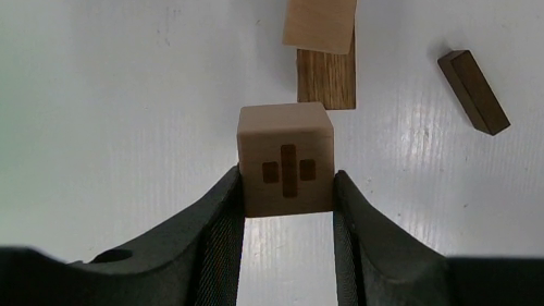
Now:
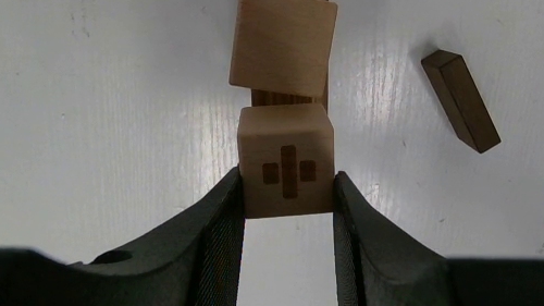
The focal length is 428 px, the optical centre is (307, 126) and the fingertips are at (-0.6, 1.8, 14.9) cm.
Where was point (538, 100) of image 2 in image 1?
out of view
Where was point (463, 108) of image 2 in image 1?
[473, 95]
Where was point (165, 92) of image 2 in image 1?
[226, 92]
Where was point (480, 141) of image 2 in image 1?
[491, 123]
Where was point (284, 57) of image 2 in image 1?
[321, 23]
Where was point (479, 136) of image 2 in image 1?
[489, 119]
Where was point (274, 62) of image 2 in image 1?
[314, 27]
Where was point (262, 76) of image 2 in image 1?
[306, 37]
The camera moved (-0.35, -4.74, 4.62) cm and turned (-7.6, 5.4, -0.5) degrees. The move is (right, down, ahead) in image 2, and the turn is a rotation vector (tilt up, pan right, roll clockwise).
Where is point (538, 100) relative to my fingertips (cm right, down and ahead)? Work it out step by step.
In image 1: out of view, so can't triangulate
Depth ~ 27.3 cm
Right of the camera ~ 14.9 cm
Down from the camera ~ -1.7 cm
From the fingertips = (right, down, depth) - fingertips = (14.9, -1.7, 27.3) - (-0.6, 1.8, 14.9) = (15.5, -3.5, 12.4) cm
Between the fingers? no
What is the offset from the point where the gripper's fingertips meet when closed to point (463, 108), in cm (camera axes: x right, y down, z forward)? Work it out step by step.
In image 1: (473, 95)
Lens distortion: small
Corrected for the turn = (473, 95) rotated by (7.6, -5.4, 0.5) degrees = (431, 40)
Parallax in y = 40 - 108 = -68 px
Pixels from centre = 40 - 126 = -86 px
Depth = (focal length * move down - pixels from centre * move ahead) / parallax = (428 * (-4.74) - (-86) * 4.62) / (-68) = (-2028.72 - (-397.32)) / (-68) = -1631.4 / (-68) = 24.0 cm
Right of the camera = (x - centre x) * depth / focal length = (463 - 307) * 24.0 / 428 = 8.7 cm
Down from the camera = (y - centre y) * depth / focal length = (108 - 126) * 24.0 / 428 = -1.0 cm
From the fingertips = (right, down, depth) - fingertips = (8.7, -1.0, 24.0) - (-0.6, 1.8, 14.9) = (9.3, -2.8, 9.1) cm
Between the fingers? no
